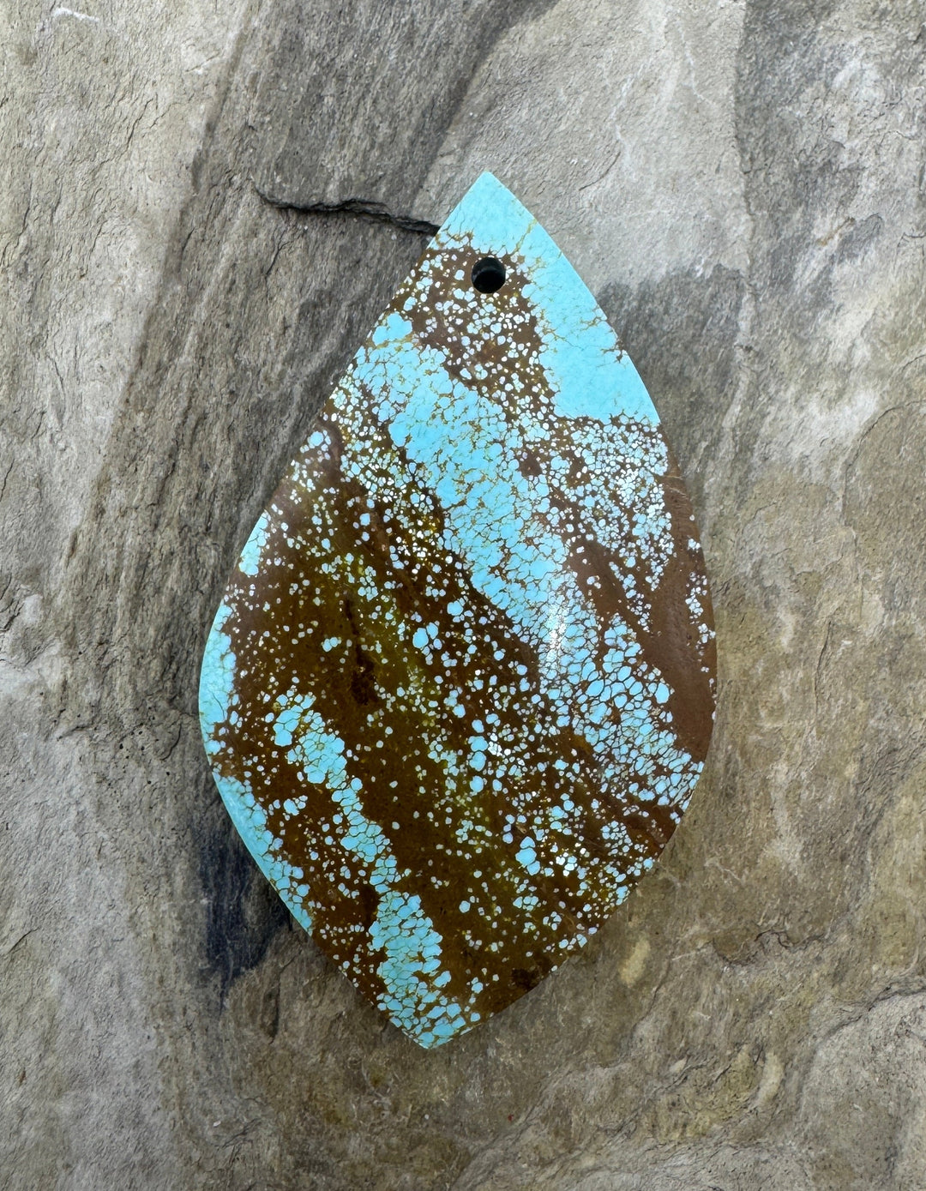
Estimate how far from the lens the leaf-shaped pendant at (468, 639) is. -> about 6.9 cm
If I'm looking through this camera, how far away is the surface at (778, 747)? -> about 7.6 cm
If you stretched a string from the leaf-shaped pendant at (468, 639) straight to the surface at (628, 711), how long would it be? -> about 1.1 cm
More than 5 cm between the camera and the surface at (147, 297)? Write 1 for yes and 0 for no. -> 1
